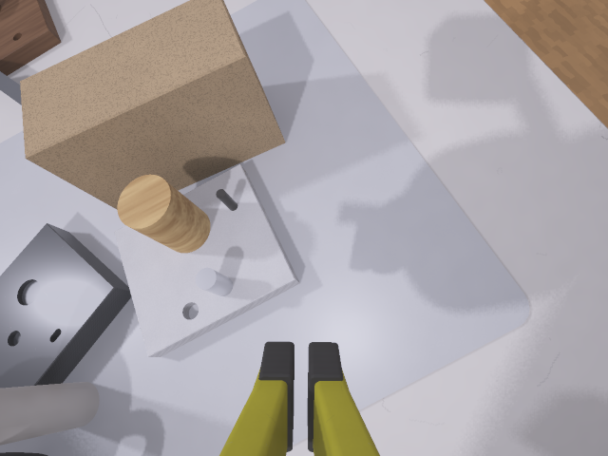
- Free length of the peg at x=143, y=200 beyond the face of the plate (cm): 4.3
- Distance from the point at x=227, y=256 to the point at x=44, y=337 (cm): 11.1
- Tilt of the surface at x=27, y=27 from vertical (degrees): 90
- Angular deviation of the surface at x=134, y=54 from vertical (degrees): 90
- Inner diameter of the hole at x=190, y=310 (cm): 0.9
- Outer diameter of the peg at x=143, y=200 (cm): 2.8
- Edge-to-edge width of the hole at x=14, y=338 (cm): 0.9
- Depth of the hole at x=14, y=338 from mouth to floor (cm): 0.4
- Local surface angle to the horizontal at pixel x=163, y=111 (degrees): 90
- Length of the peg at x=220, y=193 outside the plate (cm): 1.8
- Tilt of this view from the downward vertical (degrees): 23
